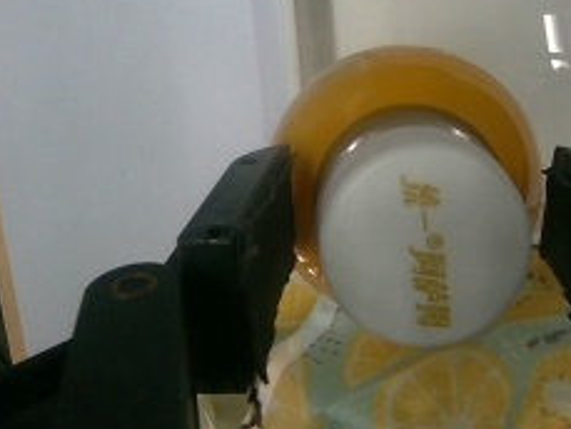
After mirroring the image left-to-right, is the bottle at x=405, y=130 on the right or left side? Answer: Left
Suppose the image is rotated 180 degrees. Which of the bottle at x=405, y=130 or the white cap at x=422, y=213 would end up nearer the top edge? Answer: The white cap
